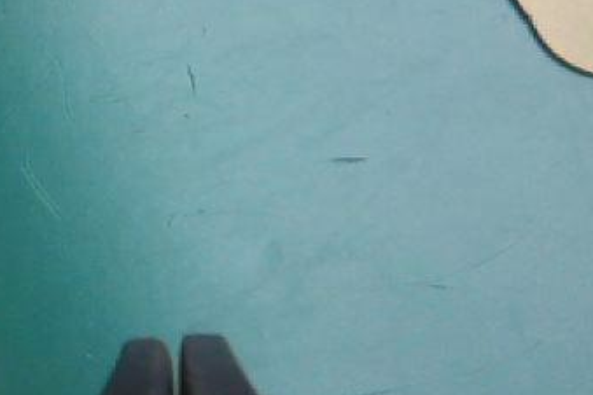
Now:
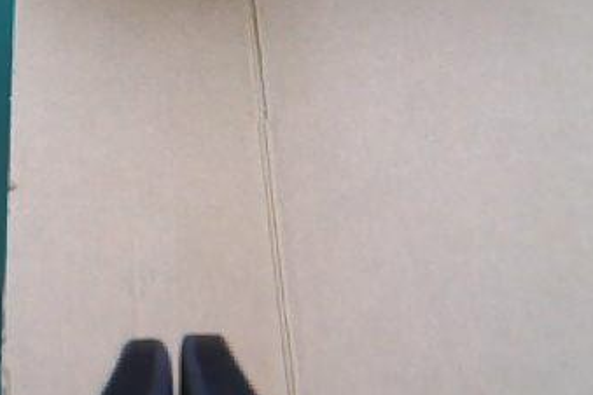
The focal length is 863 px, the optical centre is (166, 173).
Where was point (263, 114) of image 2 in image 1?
out of view
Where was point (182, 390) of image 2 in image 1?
on the gripper
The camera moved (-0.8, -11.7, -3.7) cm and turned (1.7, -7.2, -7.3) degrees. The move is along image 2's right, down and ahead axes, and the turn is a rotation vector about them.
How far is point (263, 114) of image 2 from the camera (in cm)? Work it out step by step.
Match in image 1: out of view, so can't triangulate
Estimated depth ≈ 33.1 cm
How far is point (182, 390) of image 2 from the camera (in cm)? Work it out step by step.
Match in image 1: it moves with the camera, so can't triangulate
Estimated depth ≈ 10.1 cm
